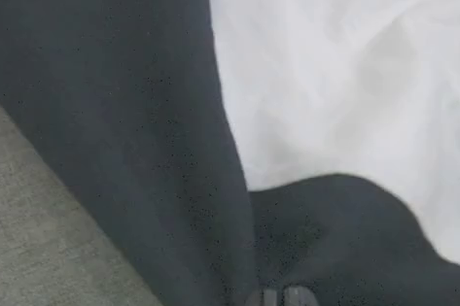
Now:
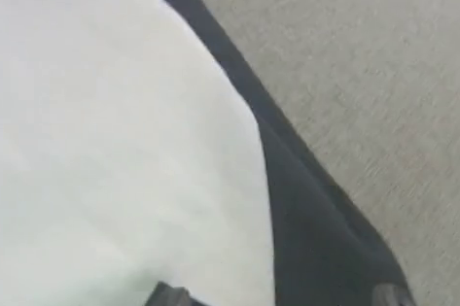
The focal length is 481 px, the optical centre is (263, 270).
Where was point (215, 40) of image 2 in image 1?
out of view
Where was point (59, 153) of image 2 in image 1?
out of view
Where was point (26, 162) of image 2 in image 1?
out of view
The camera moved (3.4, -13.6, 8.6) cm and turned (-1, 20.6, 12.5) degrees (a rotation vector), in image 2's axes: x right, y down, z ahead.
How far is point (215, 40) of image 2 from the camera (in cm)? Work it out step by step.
Match in image 1: out of view, so can't triangulate
Depth ≈ 18.9 cm
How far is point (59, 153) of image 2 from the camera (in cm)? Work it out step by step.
Match in image 1: out of view, so can't triangulate
Depth ≈ 13.9 cm
